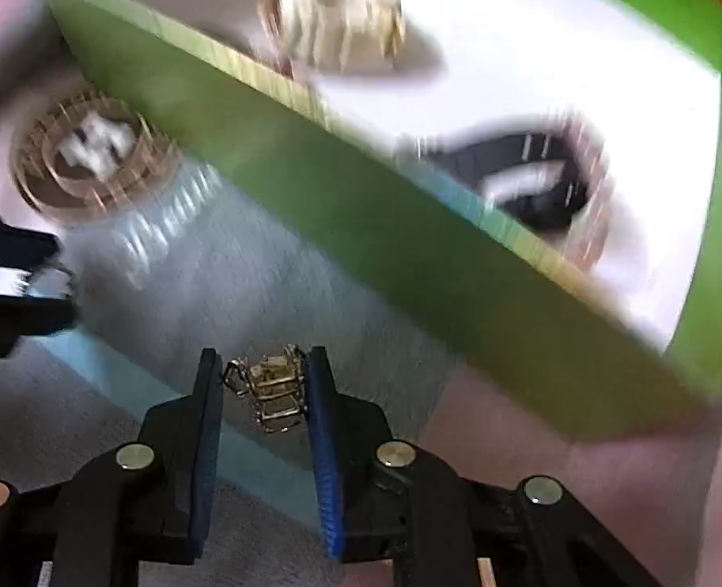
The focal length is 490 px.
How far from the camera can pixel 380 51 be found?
7.88 inches

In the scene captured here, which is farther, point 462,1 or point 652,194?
point 462,1

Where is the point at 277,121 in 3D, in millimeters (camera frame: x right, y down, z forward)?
(-22, -46, 124)

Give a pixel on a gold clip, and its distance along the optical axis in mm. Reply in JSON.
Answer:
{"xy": [271, 389], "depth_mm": 115}

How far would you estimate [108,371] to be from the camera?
14.6cm

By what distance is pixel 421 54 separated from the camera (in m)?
0.22

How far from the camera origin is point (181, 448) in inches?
3.28

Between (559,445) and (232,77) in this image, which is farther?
(559,445)

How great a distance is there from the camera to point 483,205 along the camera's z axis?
0.10 m

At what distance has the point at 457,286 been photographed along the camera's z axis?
0.431ft

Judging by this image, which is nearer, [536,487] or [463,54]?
[536,487]

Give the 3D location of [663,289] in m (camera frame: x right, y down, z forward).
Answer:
(0.131, 0.002, 0.180)

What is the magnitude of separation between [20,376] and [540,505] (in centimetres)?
16.2

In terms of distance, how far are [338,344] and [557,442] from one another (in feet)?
0.28

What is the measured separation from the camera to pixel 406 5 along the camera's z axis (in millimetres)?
238

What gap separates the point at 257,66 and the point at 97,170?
0.11 metres

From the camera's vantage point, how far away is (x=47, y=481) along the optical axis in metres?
0.13

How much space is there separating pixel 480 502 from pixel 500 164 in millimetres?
94
